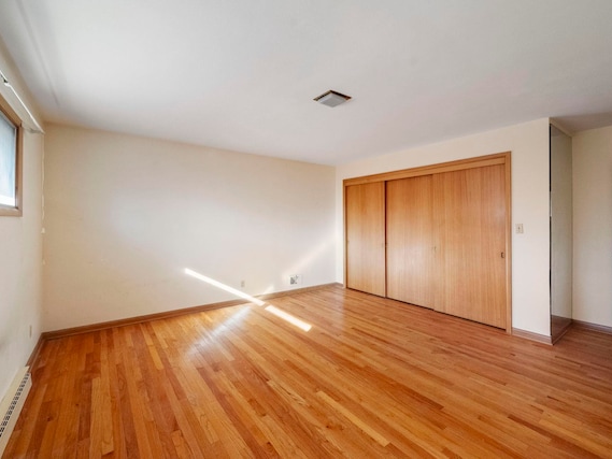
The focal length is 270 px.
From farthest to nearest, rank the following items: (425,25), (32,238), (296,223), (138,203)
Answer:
(296,223), (138,203), (32,238), (425,25)

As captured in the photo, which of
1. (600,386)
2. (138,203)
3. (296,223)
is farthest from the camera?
(296,223)

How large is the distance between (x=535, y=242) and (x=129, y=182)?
5045 mm

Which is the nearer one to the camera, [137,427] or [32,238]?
[137,427]

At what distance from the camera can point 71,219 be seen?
3.28 metres

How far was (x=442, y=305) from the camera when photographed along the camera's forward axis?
3956 millimetres

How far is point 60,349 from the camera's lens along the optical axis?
9.42 feet

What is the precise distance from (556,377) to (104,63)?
4.42 meters

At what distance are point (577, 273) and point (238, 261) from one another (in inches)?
187

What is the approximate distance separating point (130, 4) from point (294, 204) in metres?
3.83

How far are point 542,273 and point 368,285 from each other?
8.60ft

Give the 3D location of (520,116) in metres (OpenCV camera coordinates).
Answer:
(2.34, -1.23, 2.94)

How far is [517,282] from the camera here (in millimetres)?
3200

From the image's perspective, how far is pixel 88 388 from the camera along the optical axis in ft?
7.22

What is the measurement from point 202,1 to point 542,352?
4.10 metres

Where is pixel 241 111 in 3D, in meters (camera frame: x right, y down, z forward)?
(-0.67, -1.23, 2.82)

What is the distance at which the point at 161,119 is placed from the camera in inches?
120

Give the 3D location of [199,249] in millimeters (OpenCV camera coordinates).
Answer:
(-1623, 312, 4140)

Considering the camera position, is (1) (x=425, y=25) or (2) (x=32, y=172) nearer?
(1) (x=425, y=25)

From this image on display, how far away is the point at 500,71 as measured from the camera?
6.72ft

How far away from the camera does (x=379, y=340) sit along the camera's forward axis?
3.06 meters

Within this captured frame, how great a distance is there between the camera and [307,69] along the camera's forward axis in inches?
80.2

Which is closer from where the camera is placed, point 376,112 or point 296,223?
point 376,112
